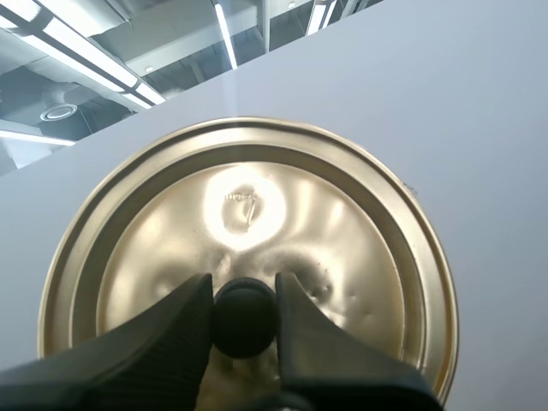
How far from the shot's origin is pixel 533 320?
0.249 m

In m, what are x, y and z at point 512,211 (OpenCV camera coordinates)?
(0.194, 0.009, 0.274)

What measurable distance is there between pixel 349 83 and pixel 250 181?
7.89 inches

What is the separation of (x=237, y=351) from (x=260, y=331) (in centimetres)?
1.1

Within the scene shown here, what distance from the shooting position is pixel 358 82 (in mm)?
310

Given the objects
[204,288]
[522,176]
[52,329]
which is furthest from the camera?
[522,176]

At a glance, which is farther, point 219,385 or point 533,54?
point 533,54

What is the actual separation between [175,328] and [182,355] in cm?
1.1

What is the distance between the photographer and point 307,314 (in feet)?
0.286

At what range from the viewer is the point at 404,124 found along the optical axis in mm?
298

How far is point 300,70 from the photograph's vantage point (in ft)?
1.025

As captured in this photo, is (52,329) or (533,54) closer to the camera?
(52,329)

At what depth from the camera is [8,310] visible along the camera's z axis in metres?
0.256

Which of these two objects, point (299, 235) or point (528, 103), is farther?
point (528, 103)

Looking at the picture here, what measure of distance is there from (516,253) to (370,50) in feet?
0.717

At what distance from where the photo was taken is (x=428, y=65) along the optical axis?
12.37 inches

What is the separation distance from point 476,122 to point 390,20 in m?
0.132

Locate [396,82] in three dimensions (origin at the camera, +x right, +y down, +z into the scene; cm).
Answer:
(11.0, -11.0, 31.0)

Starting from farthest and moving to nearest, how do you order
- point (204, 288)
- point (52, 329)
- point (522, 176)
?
point (522, 176), point (52, 329), point (204, 288)

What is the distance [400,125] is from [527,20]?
176 mm

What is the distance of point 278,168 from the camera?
158mm

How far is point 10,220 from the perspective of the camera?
27.5 centimetres

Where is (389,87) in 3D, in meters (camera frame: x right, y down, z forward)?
(0.103, -0.105, 0.308)
